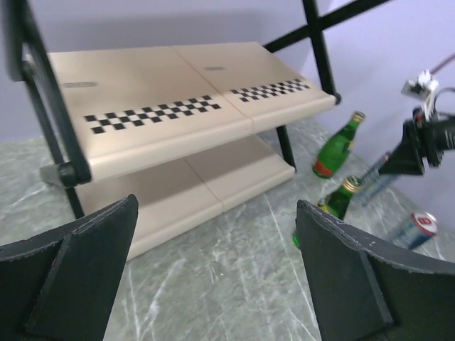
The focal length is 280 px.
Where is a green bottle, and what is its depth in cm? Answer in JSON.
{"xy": [334, 153], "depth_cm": 67.2}
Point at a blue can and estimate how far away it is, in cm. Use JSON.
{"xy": [419, 226], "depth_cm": 48.9}
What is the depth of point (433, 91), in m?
0.454
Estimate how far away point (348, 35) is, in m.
0.811
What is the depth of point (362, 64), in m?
0.799
